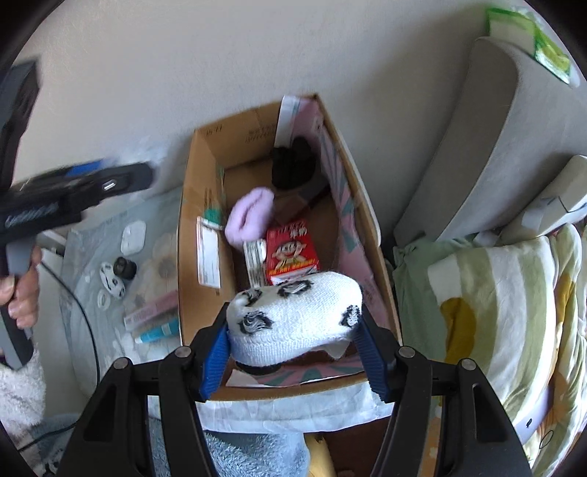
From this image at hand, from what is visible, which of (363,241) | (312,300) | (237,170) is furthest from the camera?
(237,170)

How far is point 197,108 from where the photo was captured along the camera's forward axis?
0.819 feet

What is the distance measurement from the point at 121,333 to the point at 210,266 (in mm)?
225

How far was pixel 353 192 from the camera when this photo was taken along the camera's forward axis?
0.189 meters

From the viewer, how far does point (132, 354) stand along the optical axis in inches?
9.88

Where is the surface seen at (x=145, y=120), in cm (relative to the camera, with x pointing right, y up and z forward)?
(-21.8, 18.3, 24.1)

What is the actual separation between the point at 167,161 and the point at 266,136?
0.172m

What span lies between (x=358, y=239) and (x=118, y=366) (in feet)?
0.580

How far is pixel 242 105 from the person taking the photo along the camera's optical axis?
0.856 feet

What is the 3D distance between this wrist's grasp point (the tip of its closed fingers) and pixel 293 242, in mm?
105

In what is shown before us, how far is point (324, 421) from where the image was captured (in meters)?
0.198

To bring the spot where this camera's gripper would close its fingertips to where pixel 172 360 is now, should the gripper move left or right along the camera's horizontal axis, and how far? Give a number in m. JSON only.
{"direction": "left", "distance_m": 0.045}

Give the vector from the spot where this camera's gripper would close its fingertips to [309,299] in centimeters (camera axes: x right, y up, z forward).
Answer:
(0.6, 1.1, -2.5)

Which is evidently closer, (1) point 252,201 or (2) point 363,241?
(2) point 363,241

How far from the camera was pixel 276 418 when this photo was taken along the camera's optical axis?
207mm

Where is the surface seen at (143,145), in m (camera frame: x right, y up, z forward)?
(-0.240, 0.160, 0.276)

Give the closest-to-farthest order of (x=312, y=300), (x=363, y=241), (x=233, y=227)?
(x=312, y=300), (x=363, y=241), (x=233, y=227)

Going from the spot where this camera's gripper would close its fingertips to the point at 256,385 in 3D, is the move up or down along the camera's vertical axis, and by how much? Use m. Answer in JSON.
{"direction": "down", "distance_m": 0.067}

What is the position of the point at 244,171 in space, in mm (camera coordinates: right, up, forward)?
(-80, 118, 343)

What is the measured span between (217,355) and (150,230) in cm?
33.6

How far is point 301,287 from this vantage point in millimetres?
110

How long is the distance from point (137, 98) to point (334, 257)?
348mm

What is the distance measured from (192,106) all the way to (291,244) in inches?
9.33

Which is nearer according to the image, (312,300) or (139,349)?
(312,300)

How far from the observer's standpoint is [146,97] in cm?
21.1

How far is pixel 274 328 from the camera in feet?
0.311

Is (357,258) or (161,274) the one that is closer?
(357,258)
